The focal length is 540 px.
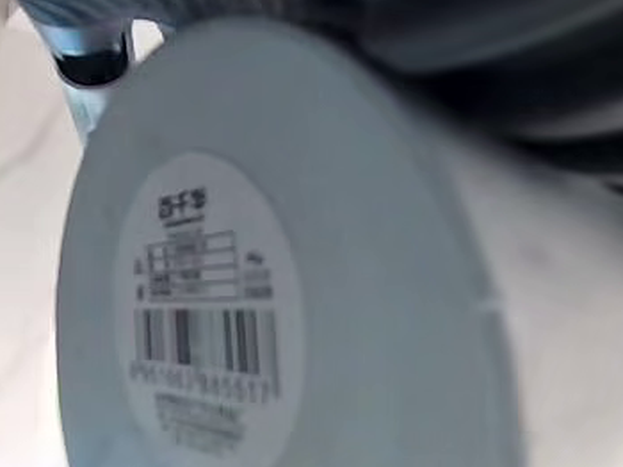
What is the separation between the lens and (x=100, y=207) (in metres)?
0.092

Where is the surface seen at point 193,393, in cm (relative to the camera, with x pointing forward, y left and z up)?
(7.9, 1.7, -2.3)

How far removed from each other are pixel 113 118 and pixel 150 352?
3.8 cm

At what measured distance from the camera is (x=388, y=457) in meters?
0.060

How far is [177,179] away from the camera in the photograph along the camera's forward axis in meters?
0.078

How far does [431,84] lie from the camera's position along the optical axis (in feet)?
0.199

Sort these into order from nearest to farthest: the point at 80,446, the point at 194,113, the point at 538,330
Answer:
the point at 538,330 → the point at 194,113 → the point at 80,446

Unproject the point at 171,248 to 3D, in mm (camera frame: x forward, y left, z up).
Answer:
(80, 21, -2)

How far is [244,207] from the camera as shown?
0.230 feet

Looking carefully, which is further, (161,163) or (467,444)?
(161,163)

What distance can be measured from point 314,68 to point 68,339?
73mm

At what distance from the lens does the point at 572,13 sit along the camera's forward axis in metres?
0.051

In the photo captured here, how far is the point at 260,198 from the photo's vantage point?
0.224 feet

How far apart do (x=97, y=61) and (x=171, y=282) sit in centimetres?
4.8

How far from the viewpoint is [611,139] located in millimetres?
60

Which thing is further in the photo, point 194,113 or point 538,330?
point 194,113

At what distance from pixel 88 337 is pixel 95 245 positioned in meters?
0.017
